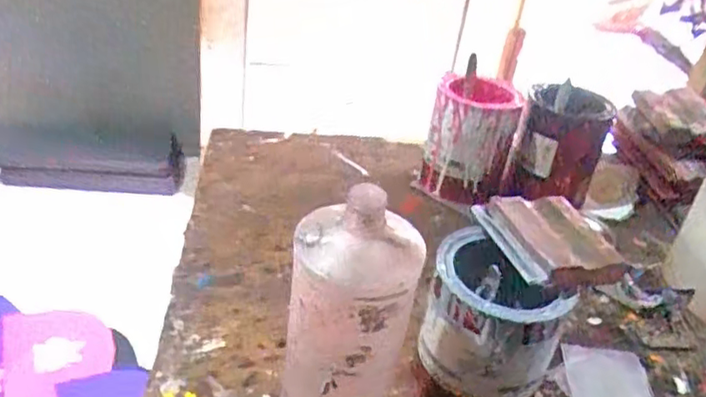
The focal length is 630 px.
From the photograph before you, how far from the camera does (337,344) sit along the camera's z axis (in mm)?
398

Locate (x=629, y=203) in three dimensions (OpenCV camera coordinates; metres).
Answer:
(0.383, 0.006, 0.878)

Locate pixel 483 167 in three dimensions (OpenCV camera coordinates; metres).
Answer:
(0.171, -0.041, 0.830)

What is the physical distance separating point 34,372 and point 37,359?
1.05 inches

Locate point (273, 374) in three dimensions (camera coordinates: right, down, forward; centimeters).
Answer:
(-7.0, 15.5, 55.8)

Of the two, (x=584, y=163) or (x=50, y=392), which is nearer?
(x=584, y=163)

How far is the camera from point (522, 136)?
0.82 meters

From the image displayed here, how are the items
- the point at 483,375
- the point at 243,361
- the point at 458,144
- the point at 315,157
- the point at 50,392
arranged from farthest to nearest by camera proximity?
1. the point at 50,392
2. the point at 315,157
3. the point at 458,144
4. the point at 243,361
5. the point at 483,375

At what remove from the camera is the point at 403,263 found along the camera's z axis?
1.249ft

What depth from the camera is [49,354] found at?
1320 mm

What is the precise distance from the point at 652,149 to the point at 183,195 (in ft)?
4.47

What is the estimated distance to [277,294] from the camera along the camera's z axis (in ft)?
2.10

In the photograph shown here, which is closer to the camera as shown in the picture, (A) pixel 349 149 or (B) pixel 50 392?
(A) pixel 349 149

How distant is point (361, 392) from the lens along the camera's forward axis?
42.1cm

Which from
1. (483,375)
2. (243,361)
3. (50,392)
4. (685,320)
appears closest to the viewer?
(483,375)

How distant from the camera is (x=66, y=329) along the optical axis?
1346 millimetres

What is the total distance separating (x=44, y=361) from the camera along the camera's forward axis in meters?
1.31

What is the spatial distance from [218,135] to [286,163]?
0.11m

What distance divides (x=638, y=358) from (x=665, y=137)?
0.35m

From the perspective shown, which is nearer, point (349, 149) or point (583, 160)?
point (583, 160)

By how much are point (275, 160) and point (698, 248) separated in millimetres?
532

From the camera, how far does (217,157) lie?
2.982 feet

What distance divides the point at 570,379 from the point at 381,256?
0.31 meters
